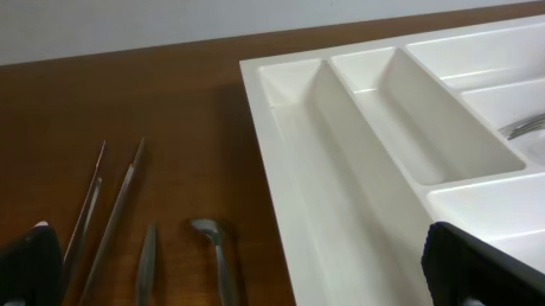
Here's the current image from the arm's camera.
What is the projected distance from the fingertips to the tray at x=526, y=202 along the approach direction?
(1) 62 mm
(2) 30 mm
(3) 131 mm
3
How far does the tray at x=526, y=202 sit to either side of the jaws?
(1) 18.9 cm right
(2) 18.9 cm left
1
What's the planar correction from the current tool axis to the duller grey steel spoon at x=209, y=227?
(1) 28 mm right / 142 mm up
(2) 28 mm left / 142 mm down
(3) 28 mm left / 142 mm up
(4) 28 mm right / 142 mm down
2
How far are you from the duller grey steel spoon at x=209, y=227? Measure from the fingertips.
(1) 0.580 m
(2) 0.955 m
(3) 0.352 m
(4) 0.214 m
4
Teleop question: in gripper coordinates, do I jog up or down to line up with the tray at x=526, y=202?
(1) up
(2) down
2
